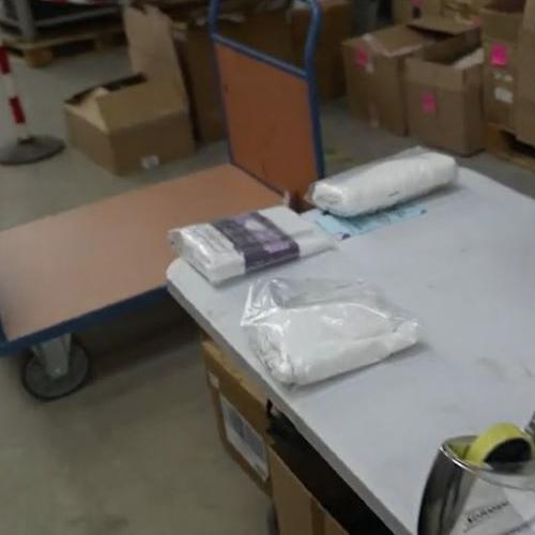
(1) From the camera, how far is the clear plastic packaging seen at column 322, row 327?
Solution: 229.2 cm or so.
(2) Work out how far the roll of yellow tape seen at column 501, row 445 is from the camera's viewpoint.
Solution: Somewhere near 198.0 cm.
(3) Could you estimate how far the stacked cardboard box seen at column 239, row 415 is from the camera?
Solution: Depth: 305.7 cm.
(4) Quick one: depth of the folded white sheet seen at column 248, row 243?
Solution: Estimated at 250.8 cm.
